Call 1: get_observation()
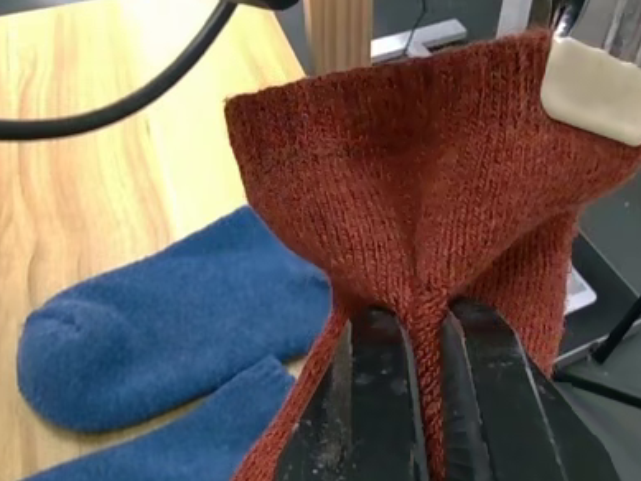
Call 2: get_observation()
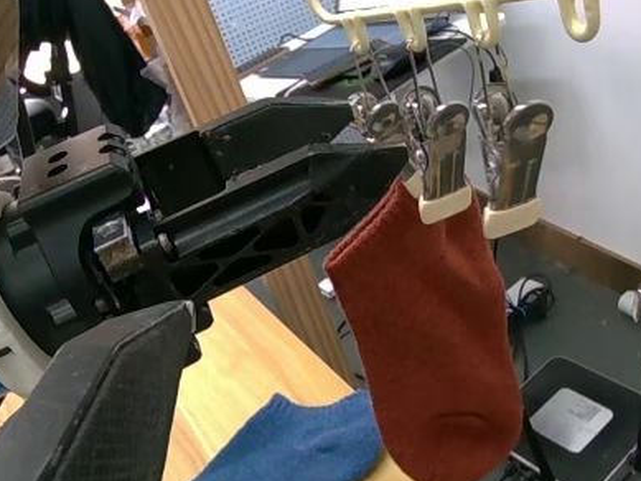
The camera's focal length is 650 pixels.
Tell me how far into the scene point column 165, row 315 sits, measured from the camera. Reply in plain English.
That's 9.7 cm.
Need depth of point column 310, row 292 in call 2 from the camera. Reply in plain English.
It's roughly 64.6 cm from the lens.
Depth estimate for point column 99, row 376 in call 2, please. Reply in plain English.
Around 7.4 cm.
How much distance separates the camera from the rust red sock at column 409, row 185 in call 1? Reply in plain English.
Somewhere near 10.5 cm.
